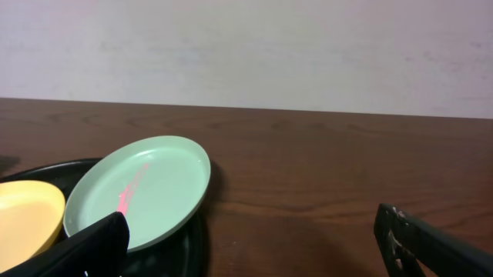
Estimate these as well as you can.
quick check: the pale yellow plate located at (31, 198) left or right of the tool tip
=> Aligning the TCP with the pale yellow plate requires a shift to the left.
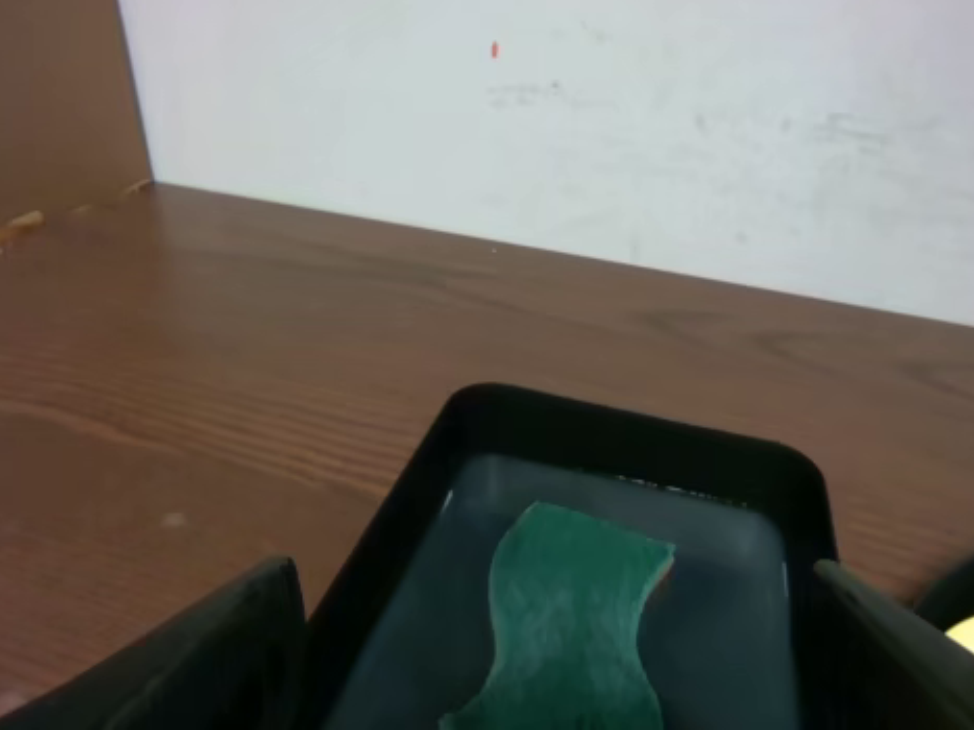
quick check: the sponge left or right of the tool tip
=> Aligning the TCP with the sponge requires a shift to the right.
